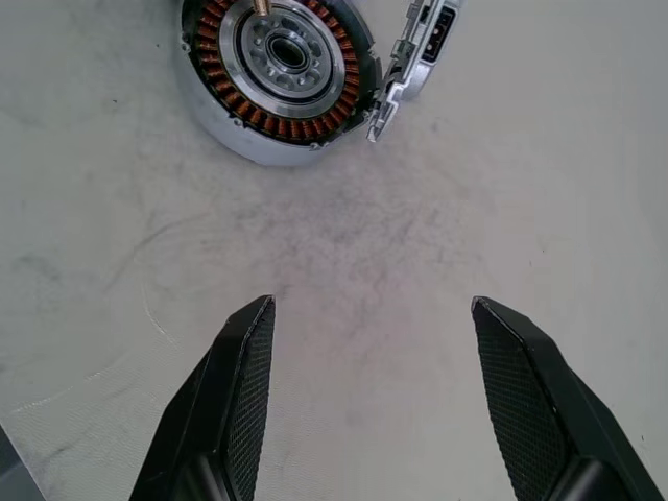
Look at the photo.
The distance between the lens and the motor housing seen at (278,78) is 7.5 inches.
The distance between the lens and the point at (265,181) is 8.3 inches.
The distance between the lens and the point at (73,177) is 6.6 inches.
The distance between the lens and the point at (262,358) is 3.6 inches.
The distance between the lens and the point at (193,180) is 7.6 inches.
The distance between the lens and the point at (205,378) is 3.0 inches.
